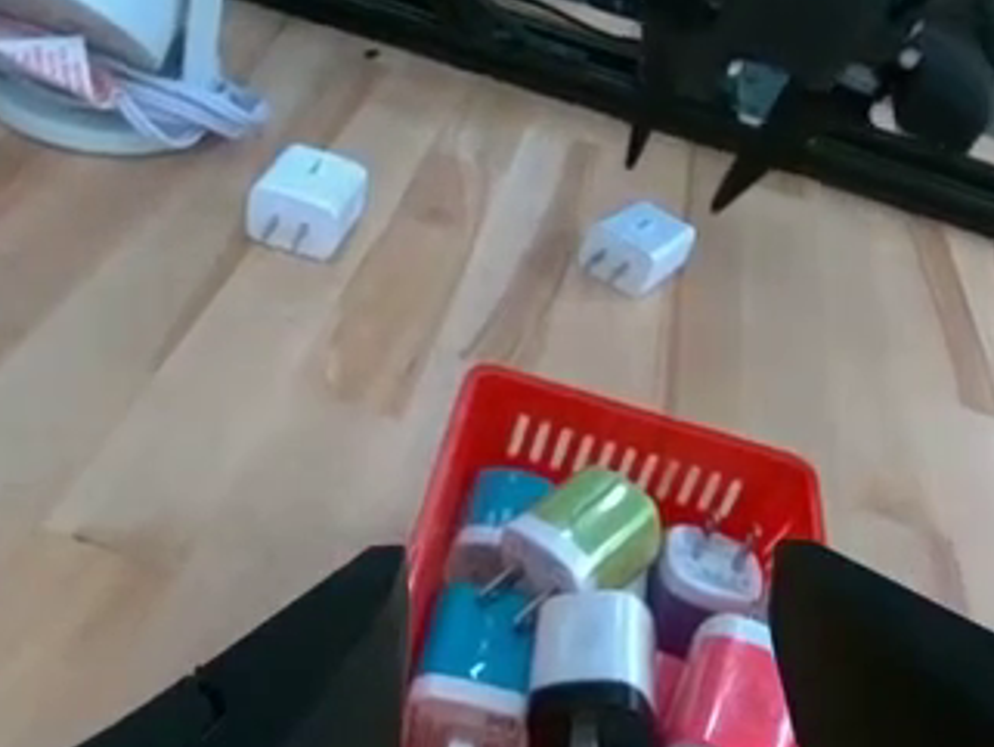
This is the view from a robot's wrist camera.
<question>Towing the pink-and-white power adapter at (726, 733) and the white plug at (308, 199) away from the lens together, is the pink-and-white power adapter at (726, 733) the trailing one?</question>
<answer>Yes.</answer>
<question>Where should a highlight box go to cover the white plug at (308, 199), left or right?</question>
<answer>Left.</answer>
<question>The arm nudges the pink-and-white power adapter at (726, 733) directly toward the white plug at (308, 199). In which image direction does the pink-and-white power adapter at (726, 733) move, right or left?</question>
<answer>Left.</answer>
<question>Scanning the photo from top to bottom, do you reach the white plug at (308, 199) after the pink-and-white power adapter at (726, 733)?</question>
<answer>No.</answer>
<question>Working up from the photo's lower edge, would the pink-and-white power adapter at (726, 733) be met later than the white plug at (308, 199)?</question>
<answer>No.</answer>
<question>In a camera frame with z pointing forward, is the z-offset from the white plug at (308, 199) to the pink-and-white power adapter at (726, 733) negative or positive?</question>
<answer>Negative.</answer>
